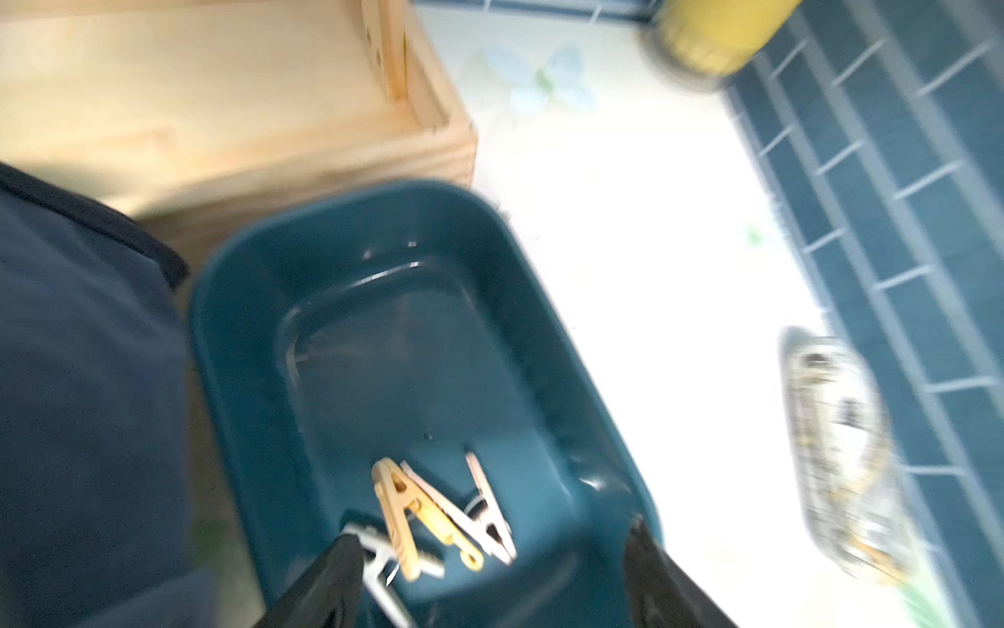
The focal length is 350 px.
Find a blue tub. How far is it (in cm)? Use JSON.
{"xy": [381, 338], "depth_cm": 23.2}
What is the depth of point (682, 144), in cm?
36.0
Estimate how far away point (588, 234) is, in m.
0.30
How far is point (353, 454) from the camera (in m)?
0.21
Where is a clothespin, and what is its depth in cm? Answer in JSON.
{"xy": [399, 493], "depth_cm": 20.2}
